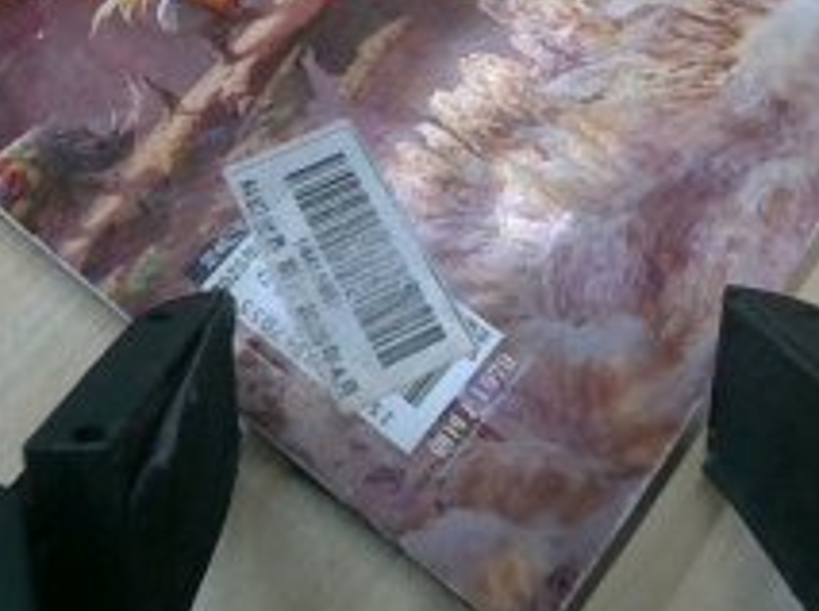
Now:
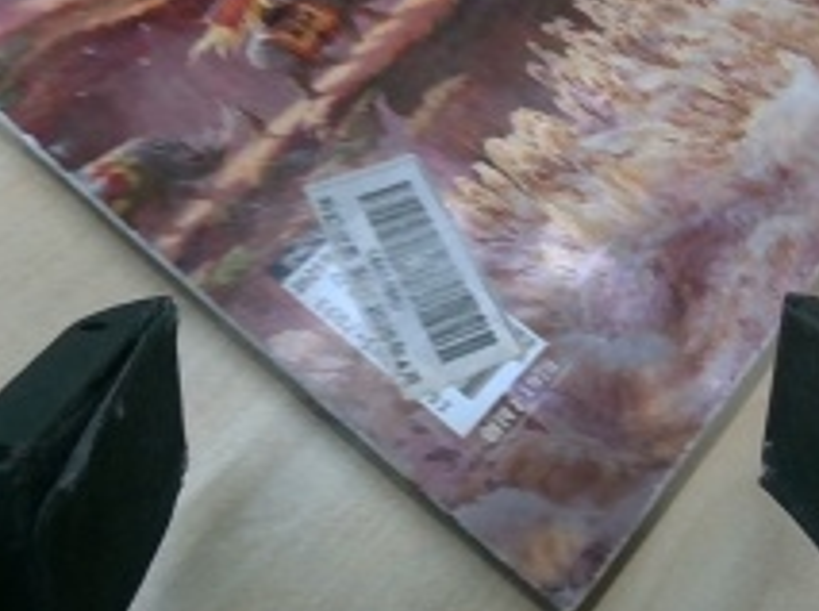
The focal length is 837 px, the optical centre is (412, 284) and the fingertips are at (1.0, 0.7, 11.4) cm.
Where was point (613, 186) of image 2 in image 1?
[580, 138]
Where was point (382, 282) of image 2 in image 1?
[313, 276]
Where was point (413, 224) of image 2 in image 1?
[348, 204]
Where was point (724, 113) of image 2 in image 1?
[711, 37]
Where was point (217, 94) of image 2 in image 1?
[123, 66]
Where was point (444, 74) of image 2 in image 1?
[381, 19]
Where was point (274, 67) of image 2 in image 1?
[187, 28]
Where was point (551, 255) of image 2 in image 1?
[509, 228]
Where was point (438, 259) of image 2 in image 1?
[377, 243]
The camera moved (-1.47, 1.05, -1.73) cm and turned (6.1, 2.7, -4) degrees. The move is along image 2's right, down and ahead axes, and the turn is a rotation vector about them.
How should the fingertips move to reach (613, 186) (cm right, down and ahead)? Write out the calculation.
In image 1: (580, 138)
Lens distortion: small
With the camera's turn undone = (580, 138) rotated by (-6.1, -2.7, 4) degrees = (544, 240)
Parallax in x = 544 − 613 = -69 px
Pixels from centre = 544 − 412 = 132 px
Depth = (focal length × move right − pixels from centre × move ahead) / parallax = (837 × (-1.47) − 132 × (-1.73)) / (-69) = (-1230.39 − (-228.36)) / (-69) = -1002.03 / (-69) = 14.5 cm
Right of the camera = (x − centre x) × depth / focal length = (613 − 412) × 14.5 / 837 = 3.5 cm
Down from the camera = (y − centre y) × depth / focal length = (186 − 284) × 14.5 / 837 = -1.7 cm
From the fingertips = (right, down, depth) − fingertips = (3.5, -1.7, 14.5) − (1.0, 0.7, 11.4) = (2.5, -2.4, 3.1) cm
Between the fingers? no
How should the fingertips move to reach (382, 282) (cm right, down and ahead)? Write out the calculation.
In image 1: (313, 276)
Lens distortion: small
With the camera's turn undone = (313, 276) rotated by (-6.1, -2.7, 4) degrees = (270, 357)
Parallax in x = 270 − 382 = -112 px
Pixels from centre = 270 − 412 = -142 px
Depth = (focal length × move right − pixels from centre × move ahead) / parallax = (837 × (-1.47) − (-142) × (-1.73)) / (-112) = (-1230.39 − 245.66) / (-112) = -1476.05 / (-112) = 13.2 cm
Right of the camera = (x − centre x) × depth / focal length = (382 − 412) × 13.2 / 837 = -0.5 cm
Down from the camera = (y − centre y) × depth / focal length = (282 − 284) × 13.2 / 837 = 0.0 cm
From the fingertips = (right, down, depth) − fingertips = (-0.5, 0.0, 13.2) − (1.0, 0.7, 11.4) = (-1.5, -0.7, 1.8) cm
Between the fingers? no
